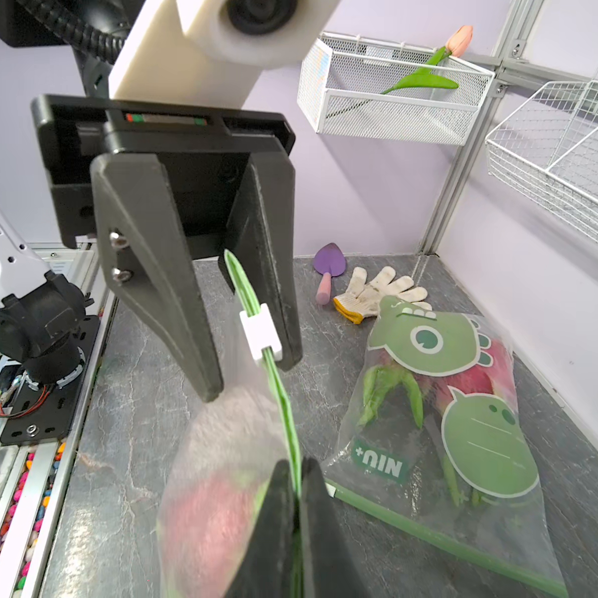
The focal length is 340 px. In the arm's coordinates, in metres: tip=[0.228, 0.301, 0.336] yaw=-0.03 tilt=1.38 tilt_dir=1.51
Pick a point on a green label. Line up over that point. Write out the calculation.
Green label: at (373, 459)
Going straight down, the gripper lands: below the image
Error right in the image ~ 0.132 m
Error up in the image ~ 0.157 m
Image right, in the arm's axes = (cos(yaw), sin(yaw)) = (cos(-0.03), sin(-0.03)) = (1.000, -0.030)
Image up, in the arm's axes = (-sin(yaw), cos(yaw)) = (0.030, 1.000)
Move = error right * image right + error up * image up = 0.132 * (1.000, -0.030) + 0.157 * (0.030, 1.000) = (0.137, 0.153) m
Target = tip + move = (0.228, 0.301) + (0.137, 0.153) = (0.365, 0.454) m
Length of the move = sqrt(0.137**2 + 0.153**2) = 0.205 m
Lined up before moving (within 0.02 m)? 0.205 >= 0.02, so no
